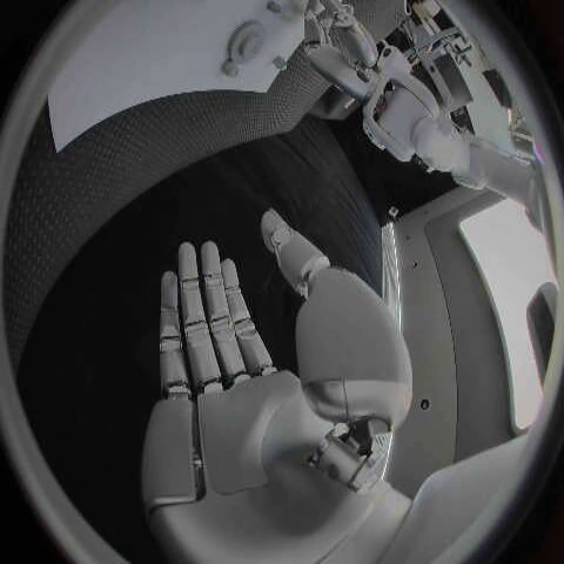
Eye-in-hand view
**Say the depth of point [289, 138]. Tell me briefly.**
The distance between the lens and point [289, 138] is 127.2 centimeters.

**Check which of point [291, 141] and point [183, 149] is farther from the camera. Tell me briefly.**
Of the two, point [291, 141] and point [183, 149], the farther is point [291, 141].

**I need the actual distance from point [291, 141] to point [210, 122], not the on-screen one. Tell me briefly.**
The distance separating point [291, 141] and point [210, 122] is roughly 135.9 centimeters.

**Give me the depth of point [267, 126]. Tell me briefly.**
Point [267, 126] appears at a camera distance of 43.4 centimeters.

